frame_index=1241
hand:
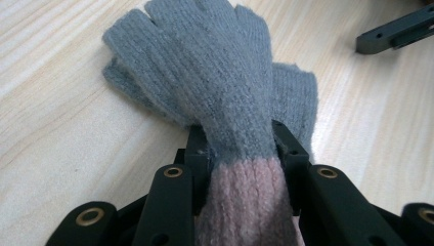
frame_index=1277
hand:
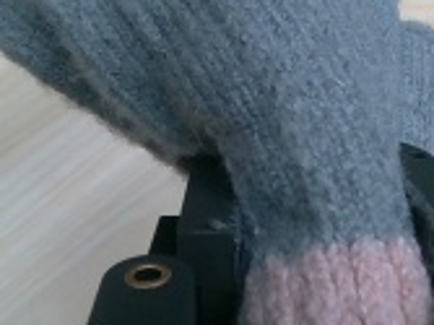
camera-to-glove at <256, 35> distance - 84 millimeters
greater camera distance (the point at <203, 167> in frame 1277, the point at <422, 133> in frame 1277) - the point at <422, 133> in frame 1277
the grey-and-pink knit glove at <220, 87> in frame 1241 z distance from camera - 84 millimeters
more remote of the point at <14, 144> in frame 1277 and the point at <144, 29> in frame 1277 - the point at <14, 144> in frame 1277
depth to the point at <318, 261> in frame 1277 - 76 millimeters
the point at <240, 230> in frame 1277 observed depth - 82 millimeters
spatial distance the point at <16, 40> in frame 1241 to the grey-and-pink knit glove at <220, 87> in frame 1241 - 116 millimeters
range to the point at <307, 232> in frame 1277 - 78 millimeters
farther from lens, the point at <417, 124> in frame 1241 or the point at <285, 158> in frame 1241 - the point at <417, 124> in frame 1241
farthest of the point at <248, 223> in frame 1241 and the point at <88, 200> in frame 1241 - the point at <88, 200> in frame 1241
